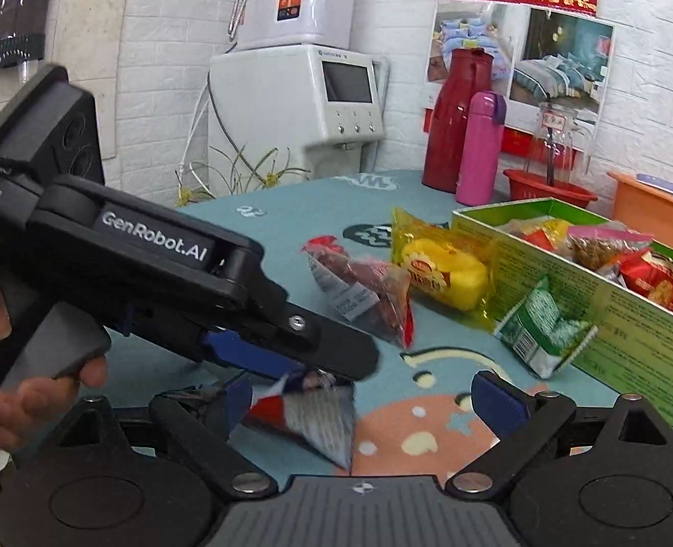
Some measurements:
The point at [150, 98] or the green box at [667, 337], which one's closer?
green box at [667, 337]
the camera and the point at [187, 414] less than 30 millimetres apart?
no
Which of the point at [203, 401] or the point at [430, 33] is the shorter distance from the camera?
point at [203, 401]
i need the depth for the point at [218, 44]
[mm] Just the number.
937
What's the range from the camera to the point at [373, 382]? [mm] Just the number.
211
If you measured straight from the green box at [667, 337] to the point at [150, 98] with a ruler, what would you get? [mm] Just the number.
1127
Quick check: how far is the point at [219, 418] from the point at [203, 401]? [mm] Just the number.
8
